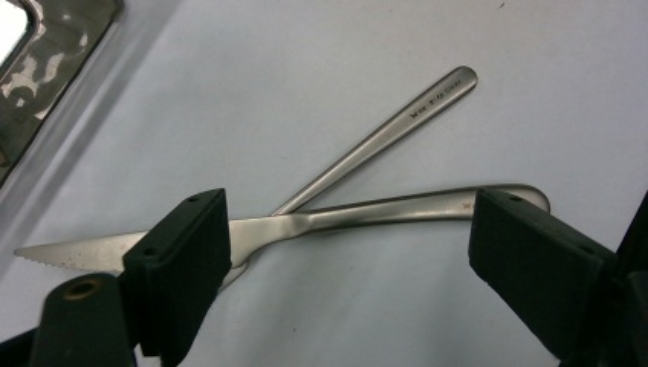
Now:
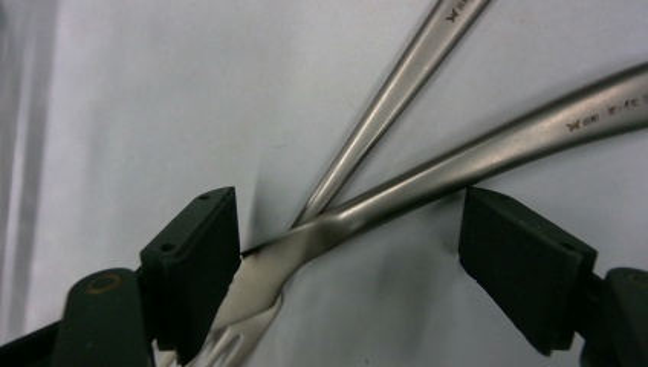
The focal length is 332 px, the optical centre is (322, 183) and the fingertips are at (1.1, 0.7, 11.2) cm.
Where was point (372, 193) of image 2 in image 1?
[335, 207]
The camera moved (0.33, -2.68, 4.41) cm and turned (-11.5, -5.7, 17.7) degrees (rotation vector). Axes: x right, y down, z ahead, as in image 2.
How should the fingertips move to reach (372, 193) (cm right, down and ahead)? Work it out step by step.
Match in image 1: (335, 207)
Lens distortion: small
Without the rotation = (335, 207) rotated by (11.5, 5.7, -17.7) degrees = (365, 131)
Shift in y = 131 - 193 = -62 px
Pixels from centre = 131 - 183 = -52 px
Depth = (focal length * move down - pixels from centre * move ahead) / shift = (332 * (-2.68) - (-52) * 4.41) / (-62) = (-889.76 - (-229.32)) / (-62) = -660.44 / (-62) = 10.7 cm
Right of the camera = (x - centre x) * depth / focal length = (372 - 322) * 10.7 / 332 = 1.6 cm
Down from the camera = (y - centre y) * depth / focal length = (193 - 183) * 10.7 / 332 = 0.3 cm
Offset = (right, down, depth) - fingertips = (1.6, 0.3, 10.7) - (1.1, 0.7, 11.2) = (0.5, -0.4, -0.5) cm
Between the fingers? yes
